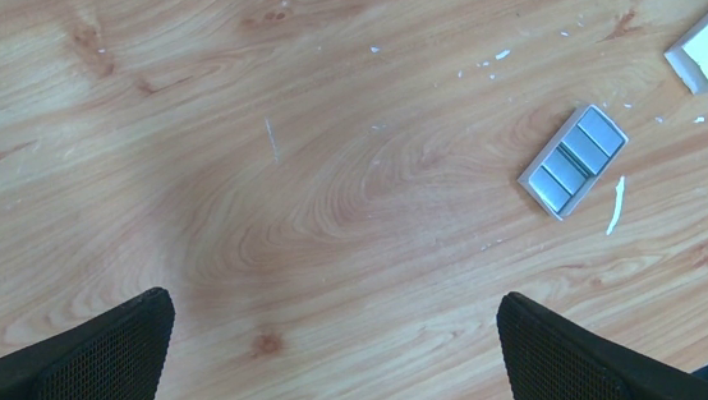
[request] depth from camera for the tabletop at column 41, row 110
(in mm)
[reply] 261 mm
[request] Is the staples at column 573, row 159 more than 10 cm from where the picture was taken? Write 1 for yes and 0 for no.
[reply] 1
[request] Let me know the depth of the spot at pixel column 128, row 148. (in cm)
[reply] 26.8 cm
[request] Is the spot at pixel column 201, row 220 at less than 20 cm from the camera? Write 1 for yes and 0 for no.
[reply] 0
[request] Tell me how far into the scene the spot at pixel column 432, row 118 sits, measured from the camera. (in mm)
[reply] 296 mm
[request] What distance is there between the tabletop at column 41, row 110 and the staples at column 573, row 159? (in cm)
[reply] 27.0 cm
